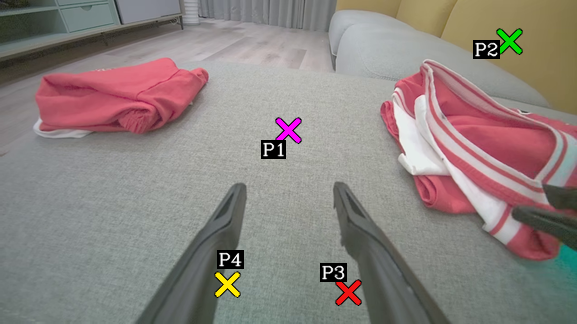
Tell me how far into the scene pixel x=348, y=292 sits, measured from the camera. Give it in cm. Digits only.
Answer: 13.1
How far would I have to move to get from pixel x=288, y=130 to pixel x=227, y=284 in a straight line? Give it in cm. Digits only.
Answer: 15.2
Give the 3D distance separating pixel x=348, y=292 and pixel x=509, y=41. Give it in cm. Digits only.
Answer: 121.2
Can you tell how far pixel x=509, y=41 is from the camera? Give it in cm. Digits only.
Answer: 80.4
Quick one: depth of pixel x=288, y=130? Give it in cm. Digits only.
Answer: 22.9
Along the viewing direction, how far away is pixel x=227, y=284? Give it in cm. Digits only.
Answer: 13.0
